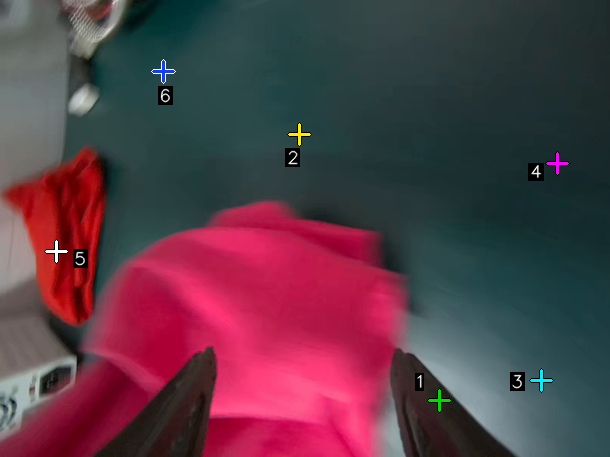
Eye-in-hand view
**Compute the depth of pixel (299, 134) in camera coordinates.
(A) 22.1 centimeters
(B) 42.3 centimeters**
A

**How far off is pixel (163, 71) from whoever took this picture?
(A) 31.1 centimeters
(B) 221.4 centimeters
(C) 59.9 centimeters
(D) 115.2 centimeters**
A

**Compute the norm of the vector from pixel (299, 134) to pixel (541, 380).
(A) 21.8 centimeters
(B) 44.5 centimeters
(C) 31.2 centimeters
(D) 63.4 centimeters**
A

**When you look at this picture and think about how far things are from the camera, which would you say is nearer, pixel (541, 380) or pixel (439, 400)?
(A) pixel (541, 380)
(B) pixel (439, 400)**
B

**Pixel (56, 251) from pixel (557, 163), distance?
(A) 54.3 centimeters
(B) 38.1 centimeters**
A

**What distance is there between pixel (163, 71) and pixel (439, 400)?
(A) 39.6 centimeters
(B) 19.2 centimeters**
A

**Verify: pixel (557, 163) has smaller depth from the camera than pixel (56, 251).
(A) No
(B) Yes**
B

